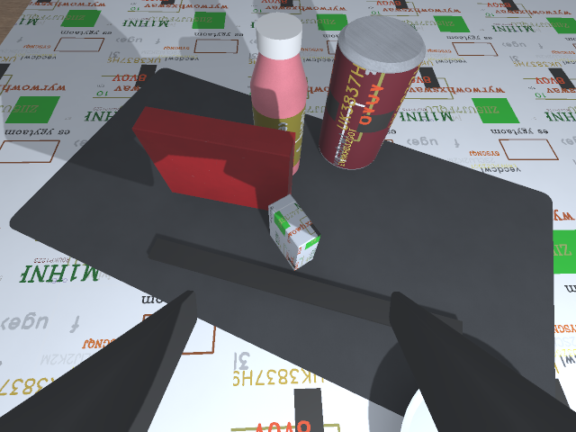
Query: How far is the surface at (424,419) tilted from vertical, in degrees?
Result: 90
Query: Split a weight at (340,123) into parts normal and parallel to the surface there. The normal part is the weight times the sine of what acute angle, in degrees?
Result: 0
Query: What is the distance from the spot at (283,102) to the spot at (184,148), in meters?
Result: 0.082
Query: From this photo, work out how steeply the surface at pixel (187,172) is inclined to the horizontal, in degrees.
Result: 90
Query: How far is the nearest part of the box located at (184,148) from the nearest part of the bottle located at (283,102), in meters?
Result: 0.014
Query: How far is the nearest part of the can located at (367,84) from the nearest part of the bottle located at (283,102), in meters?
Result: 0.025
